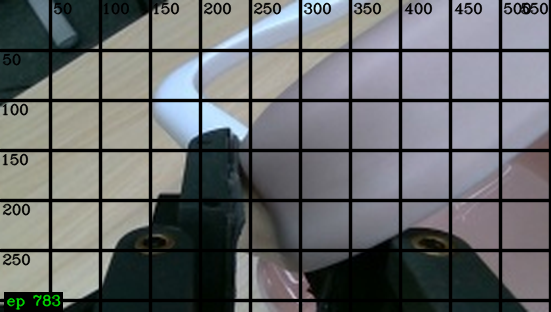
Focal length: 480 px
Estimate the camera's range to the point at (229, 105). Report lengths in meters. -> 0.420 metres
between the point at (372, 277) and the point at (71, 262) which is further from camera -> the point at (71, 262)
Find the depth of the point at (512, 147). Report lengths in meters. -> 0.081 metres
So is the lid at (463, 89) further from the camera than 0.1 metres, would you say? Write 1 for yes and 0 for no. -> 0
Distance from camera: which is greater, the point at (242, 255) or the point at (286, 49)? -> the point at (286, 49)
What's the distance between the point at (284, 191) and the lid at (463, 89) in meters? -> 0.033 metres
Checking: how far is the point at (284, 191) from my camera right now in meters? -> 0.082 metres
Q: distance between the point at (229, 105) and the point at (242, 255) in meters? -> 0.139 metres
